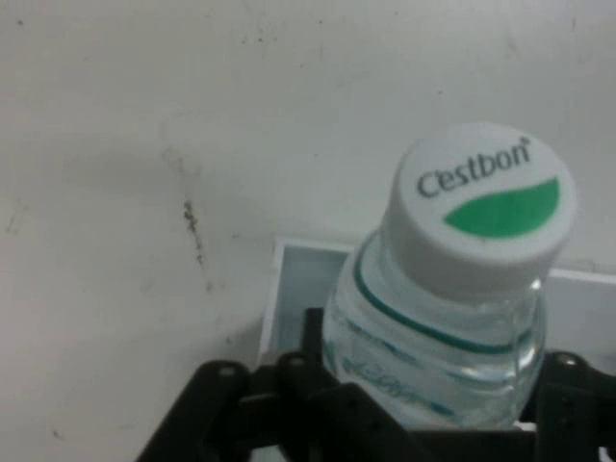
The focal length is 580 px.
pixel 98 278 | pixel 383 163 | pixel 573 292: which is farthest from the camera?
pixel 383 163

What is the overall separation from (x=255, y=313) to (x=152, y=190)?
9.5 centimetres

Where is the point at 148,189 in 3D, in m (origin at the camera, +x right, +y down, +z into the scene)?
(-0.091, -0.023, 0.332)

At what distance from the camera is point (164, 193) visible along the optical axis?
33.2cm

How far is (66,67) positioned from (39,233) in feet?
0.39

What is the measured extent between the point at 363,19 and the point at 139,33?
0.498 feet

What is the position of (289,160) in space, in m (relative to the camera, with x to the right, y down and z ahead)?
(-0.012, -0.042, 0.347)

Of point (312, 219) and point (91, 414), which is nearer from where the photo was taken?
point (91, 414)

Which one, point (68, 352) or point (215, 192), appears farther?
point (215, 192)

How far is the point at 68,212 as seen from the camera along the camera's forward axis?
32.3cm

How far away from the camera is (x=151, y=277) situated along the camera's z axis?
0.31 m

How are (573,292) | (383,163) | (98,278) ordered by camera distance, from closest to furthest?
(573,292)
(98,278)
(383,163)

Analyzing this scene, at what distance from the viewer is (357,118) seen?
1.195ft

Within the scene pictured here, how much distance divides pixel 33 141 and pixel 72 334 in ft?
0.41

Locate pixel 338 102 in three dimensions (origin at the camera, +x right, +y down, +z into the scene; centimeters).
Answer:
(1.9, -8.1, 37.0)

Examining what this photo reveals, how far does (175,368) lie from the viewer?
28.5cm

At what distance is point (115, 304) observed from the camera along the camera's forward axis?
29.9 cm

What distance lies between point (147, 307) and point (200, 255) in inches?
1.52

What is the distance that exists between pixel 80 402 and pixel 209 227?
108mm

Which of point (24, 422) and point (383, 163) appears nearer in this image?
point (24, 422)

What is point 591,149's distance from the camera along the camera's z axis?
0.36 meters

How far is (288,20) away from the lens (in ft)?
1.32

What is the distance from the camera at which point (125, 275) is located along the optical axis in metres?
0.31
